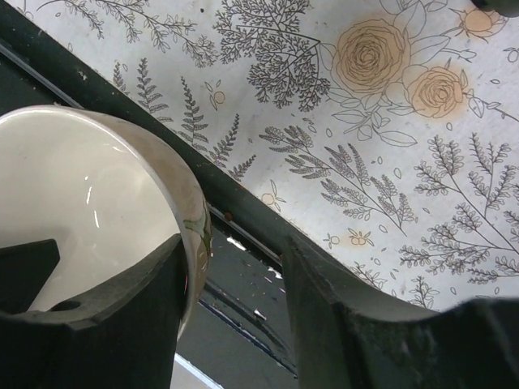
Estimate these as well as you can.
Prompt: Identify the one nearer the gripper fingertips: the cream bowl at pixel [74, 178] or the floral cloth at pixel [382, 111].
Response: The cream bowl

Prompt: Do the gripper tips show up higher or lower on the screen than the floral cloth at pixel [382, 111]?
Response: Lower

